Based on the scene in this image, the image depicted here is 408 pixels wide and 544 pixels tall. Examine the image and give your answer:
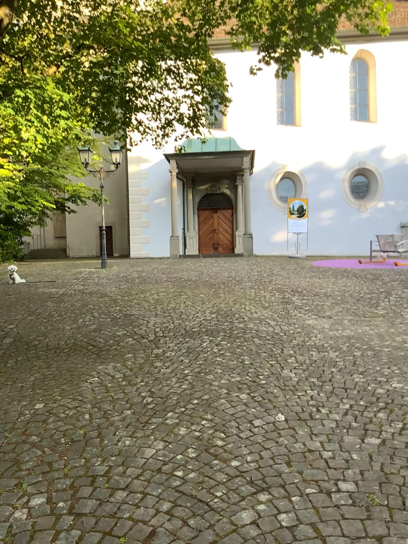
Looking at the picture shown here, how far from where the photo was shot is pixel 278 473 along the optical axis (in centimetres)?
222

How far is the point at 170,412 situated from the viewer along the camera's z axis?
304 centimetres

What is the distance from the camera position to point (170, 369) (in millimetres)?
3998

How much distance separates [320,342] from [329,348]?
0.76 feet

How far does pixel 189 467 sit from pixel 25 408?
1.62 metres

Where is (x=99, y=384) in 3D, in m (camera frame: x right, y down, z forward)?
(-0.85, 0.98, 3.73)

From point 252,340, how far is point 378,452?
2.46 metres

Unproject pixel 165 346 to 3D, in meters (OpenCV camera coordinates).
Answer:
(-0.40, 0.86, 4.85)

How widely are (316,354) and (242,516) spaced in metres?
2.35

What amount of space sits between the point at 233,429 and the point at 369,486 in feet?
2.83

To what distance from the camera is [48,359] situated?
15.7ft

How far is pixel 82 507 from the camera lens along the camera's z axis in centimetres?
207

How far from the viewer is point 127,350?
189 inches

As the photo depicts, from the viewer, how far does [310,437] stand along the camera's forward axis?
2574 millimetres

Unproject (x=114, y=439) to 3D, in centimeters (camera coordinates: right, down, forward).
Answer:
(-53, 104, 269)

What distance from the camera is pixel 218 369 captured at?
12.8ft

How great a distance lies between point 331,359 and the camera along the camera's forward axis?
3.94 metres
